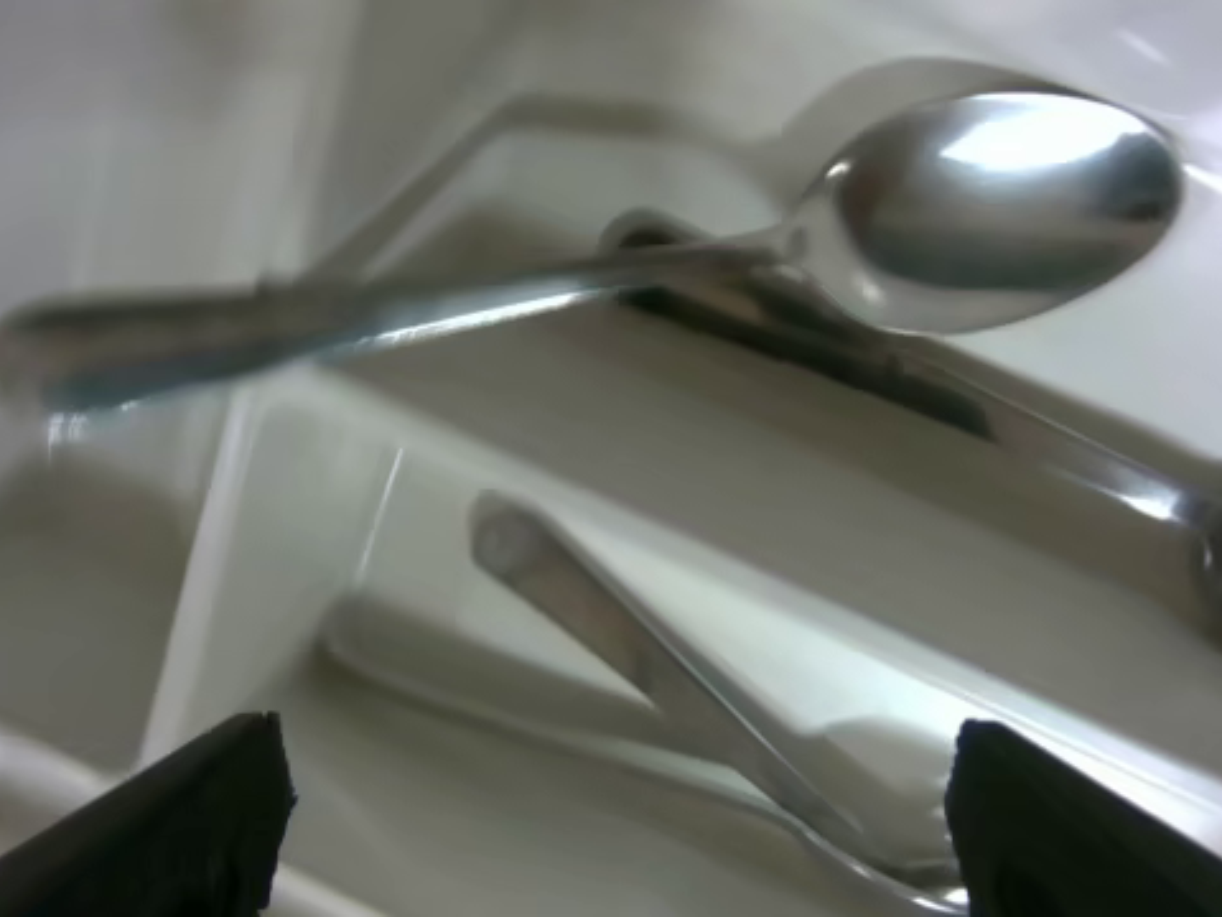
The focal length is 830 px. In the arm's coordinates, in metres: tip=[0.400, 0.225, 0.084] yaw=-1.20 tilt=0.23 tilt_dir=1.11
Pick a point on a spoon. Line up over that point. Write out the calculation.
Spoon: pixel (994, 202)
Where the gripper would land: (676, 519)
Error right in the picture: about 0.056 m
Error up in the picture: about 0.065 m
Picture right, in the arm's axes = (cos(yaw), sin(yaw)) = (cos(-1.20), sin(-1.20)) = (0.362, -0.932)
Picture up, in the arm's axes = (-sin(yaw), cos(yaw)) = (0.932, 0.362)
Move = error right * picture right + error up * picture up = 0.056 * (0.362, -0.932) + 0.065 * (0.932, 0.362) = (0.081, -0.029) m
New position = tip + move = (0.400, 0.225) + (0.081, -0.029) = (0.481, 0.196) m
Distance to move = sqrt(0.081^2 + (-0.029)^2) = 0.086 m
Lined up before moving (within 0.02 m)? 0.086 >= 0.02, so no
